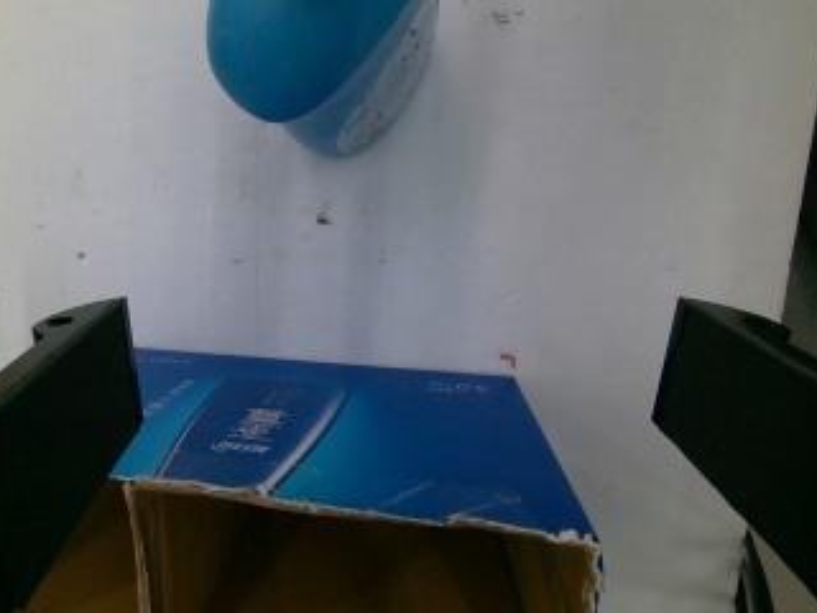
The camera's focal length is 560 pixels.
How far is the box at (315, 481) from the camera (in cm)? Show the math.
Real size ≈ 15.3 cm
Opposite edges: (123, 481), (565, 481)
Size in the image = 565 − 123 = 442 px
Depth = focal length × real size ÷ size in the image = 560 × 15.3 ÷ 442 = 19.4 cm
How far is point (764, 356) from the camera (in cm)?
7.7
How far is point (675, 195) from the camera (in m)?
0.30
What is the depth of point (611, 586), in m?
0.34
